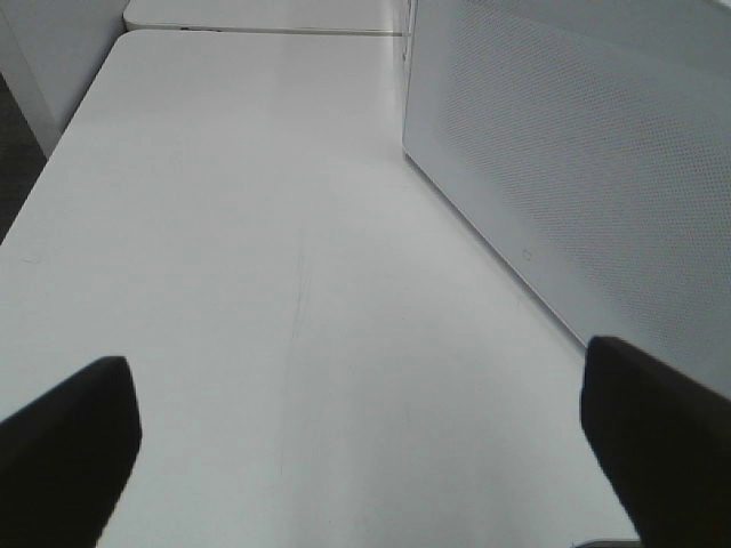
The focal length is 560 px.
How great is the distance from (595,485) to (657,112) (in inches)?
8.96

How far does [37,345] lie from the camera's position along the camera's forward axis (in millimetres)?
414

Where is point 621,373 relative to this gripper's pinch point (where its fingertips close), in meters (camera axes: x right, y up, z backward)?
(0.048, 0.009, 0.015)

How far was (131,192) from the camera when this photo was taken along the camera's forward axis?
0.518 meters

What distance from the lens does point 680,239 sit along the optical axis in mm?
305

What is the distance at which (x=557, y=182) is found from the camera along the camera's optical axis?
0.372 metres

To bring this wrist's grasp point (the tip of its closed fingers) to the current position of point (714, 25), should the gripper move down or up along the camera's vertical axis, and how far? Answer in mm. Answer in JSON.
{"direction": "up", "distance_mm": 129}

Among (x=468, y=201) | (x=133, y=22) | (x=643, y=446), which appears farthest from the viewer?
(x=133, y=22)

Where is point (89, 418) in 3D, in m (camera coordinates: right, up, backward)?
(-0.049, -0.030, -0.101)

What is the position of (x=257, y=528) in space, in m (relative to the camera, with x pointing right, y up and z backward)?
(-0.063, -0.165, -0.337)

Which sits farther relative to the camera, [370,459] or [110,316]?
[110,316]

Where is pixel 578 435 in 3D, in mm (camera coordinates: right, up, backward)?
(142, -124, -376)

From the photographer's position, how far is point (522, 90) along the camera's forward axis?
370 mm

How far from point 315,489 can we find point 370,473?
0.116 ft

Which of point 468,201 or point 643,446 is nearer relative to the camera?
point 643,446

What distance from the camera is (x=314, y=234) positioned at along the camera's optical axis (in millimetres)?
488

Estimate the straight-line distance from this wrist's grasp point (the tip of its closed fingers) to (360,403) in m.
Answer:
0.277

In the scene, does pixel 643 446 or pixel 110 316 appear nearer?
pixel 643 446

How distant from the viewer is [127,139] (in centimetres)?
56.5

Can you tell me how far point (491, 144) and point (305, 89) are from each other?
0.909 feet

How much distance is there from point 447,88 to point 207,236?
234 mm

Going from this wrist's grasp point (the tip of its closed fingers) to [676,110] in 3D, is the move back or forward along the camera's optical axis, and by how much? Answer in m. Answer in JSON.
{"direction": "forward", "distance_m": 0.158}

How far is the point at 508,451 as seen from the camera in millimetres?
368

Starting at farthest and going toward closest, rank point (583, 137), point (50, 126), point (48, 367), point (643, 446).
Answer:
point (50, 126)
point (48, 367)
point (583, 137)
point (643, 446)

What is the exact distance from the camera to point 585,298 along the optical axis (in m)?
0.394

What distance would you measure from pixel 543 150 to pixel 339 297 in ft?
0.611

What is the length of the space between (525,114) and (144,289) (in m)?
0.314
